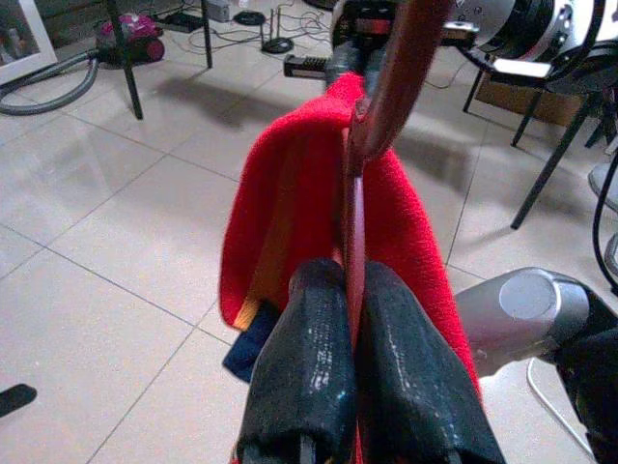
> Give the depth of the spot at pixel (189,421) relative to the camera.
It's about 0.83 meters away.
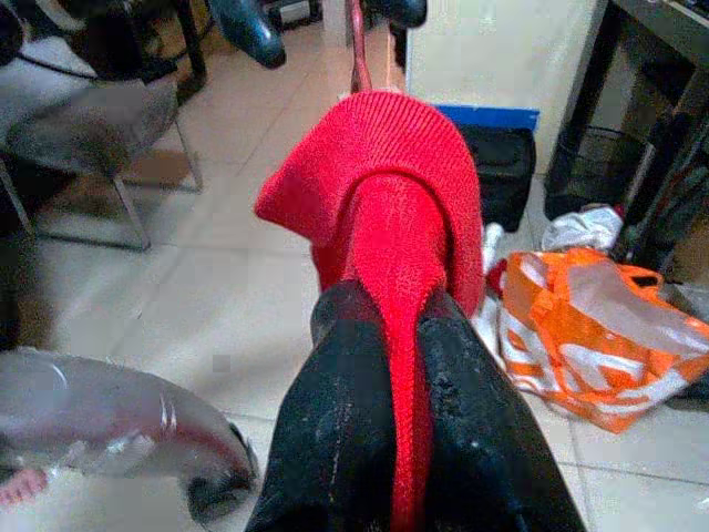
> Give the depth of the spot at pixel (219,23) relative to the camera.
It's about 0.20 meters away.
